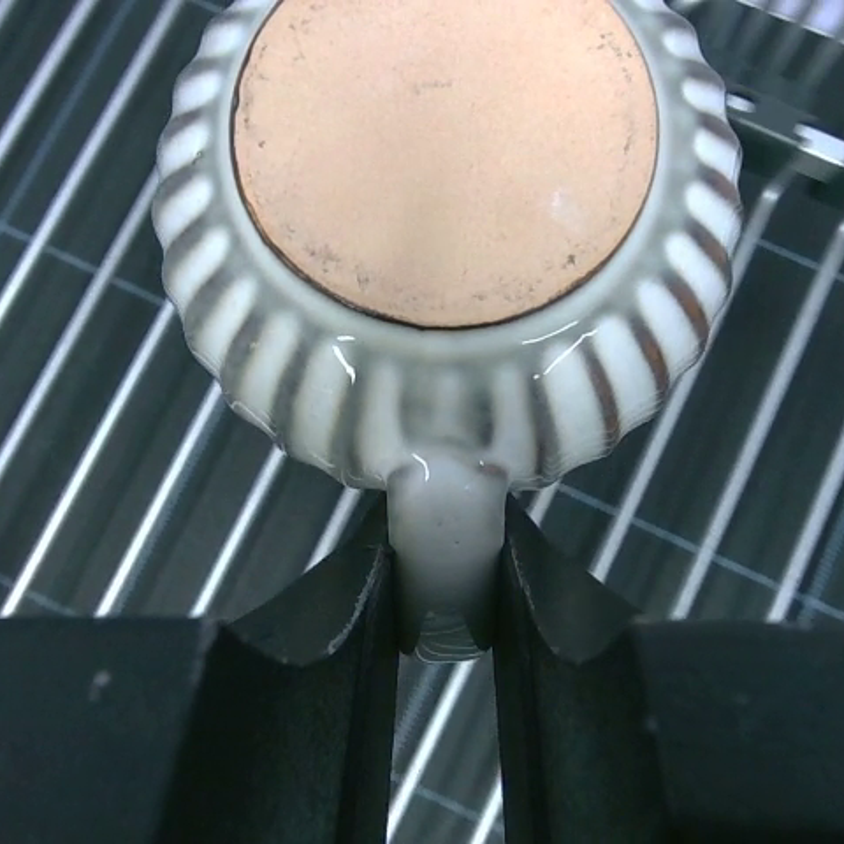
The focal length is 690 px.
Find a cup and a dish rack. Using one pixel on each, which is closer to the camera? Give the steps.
Cup: at (449, 220), depth ≈ 9.1 cm
Dish rack: at (823, 475), depth ≈ 23.2 cm
Comparison: 9.1 < 23.2
Closer to the camera: cup
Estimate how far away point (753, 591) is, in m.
0.23
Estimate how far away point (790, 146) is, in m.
0.17
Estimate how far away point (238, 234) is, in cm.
9.1
